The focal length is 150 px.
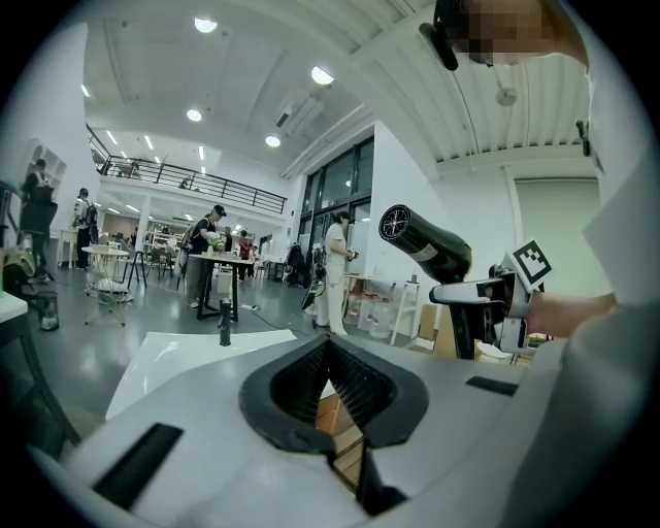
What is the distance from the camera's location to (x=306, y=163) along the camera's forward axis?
18.520 feet

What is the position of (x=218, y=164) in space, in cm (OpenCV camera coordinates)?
(-442.9, -377.8, 497.4)

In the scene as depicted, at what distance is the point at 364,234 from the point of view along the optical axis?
3.581 m

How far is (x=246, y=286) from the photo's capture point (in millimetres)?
3922

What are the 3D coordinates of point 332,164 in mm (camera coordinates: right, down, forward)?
(211, -3380, 5148)

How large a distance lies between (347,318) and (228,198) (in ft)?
19.907

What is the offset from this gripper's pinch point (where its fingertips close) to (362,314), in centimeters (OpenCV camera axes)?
(51.7, 78.9, 205.5)

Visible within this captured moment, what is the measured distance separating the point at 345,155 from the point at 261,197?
3875 mm

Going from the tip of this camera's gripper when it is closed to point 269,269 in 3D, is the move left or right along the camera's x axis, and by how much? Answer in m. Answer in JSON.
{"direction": "left", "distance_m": 2.388}

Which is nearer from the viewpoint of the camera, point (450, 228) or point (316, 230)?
point (450, 228)

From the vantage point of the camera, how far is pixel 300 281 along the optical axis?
532.5 centimetres

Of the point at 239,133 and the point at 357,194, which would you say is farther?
the point at 239,133

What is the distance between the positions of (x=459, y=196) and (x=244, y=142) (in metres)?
7.313

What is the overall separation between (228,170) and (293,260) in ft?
15.519

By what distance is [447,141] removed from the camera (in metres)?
1.516

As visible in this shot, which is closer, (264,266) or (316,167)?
(316,167)

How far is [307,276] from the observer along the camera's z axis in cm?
512.3

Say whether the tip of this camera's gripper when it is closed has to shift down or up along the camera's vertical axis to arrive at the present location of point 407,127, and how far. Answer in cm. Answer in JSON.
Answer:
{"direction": "up", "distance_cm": 156.6}

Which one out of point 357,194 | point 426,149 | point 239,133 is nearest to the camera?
point 426,149

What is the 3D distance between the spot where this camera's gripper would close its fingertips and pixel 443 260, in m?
0.174

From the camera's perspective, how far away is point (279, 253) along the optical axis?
6.355 meters

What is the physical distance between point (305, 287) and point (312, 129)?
5535 mm

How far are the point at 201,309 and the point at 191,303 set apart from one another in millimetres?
622

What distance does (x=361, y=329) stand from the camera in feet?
6.975

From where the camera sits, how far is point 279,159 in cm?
602.7

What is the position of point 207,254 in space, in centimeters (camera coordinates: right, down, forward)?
(-137.7, -3.1, 153.2)

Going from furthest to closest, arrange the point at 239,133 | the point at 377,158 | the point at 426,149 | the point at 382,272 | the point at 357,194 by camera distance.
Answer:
the point at 239,133 → the point at 357,194 → the point at 377,158 → the point at 382,272 → the point at 426,149
